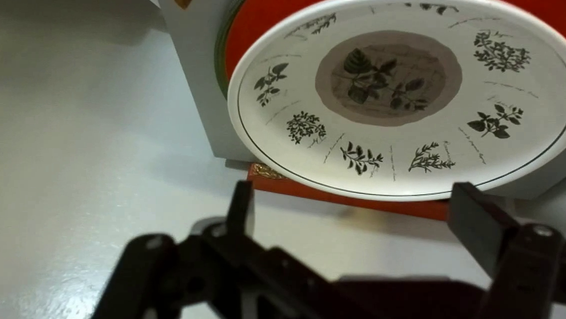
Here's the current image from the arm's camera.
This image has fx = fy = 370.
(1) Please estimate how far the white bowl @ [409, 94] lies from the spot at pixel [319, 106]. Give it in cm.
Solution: About 11 cm.
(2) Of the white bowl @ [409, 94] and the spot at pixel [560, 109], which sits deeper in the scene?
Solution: The white bowl @ [409, 94].
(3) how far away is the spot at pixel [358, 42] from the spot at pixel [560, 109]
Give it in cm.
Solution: About 19 cm.
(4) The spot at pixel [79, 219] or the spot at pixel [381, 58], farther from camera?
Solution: The spot at pixel [79, 219].
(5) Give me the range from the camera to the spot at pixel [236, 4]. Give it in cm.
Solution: About 35 cm.
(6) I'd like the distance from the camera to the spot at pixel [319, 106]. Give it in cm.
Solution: About 45 cm.
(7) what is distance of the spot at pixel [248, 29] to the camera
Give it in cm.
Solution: About 37 cm.
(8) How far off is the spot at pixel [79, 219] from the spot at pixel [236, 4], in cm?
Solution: About 51 cm.
